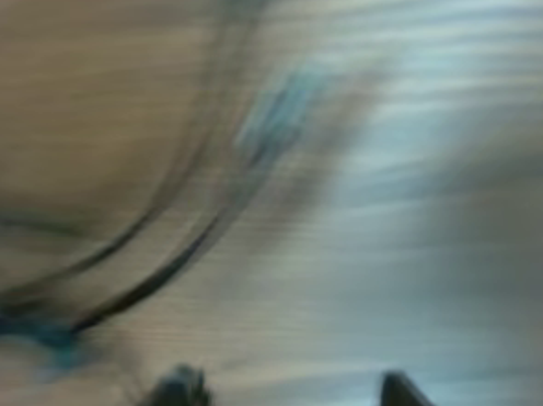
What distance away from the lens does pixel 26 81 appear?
294 millimetres

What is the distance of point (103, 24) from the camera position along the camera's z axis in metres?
0.276

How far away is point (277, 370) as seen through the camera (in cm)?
28.5

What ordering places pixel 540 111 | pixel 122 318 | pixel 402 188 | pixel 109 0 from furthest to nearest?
pixel 122 318, pixel 109 0, pixel 402 188, pixel 540 111

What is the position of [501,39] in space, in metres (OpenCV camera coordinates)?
(0.091, -0.064, 0.228)

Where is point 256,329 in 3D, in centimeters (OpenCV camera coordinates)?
(-0.7, 6.0, 28.4)

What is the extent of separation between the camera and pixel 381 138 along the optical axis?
0.249m

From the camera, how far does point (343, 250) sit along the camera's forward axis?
264 mm

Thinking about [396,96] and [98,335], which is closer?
[396,96]

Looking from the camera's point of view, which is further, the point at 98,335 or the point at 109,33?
the point at 98,335

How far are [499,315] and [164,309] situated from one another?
15.6 centimetres

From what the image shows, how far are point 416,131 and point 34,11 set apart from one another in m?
0.188

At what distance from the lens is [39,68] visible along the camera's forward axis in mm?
291

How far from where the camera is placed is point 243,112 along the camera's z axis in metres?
0.265

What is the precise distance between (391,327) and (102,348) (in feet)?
0.487

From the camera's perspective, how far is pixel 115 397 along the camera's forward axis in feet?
1.037

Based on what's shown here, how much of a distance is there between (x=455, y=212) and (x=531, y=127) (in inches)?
1.79

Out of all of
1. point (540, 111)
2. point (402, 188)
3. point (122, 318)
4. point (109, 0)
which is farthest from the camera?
point (122, 318)

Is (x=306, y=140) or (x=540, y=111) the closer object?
(x=540, y=111)

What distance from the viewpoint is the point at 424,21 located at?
235 millimetres

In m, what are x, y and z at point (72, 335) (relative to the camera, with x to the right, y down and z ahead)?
(-0.102, 0.068, 0.316)

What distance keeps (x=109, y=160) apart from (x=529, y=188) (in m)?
0.190

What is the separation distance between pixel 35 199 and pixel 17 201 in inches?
0.43
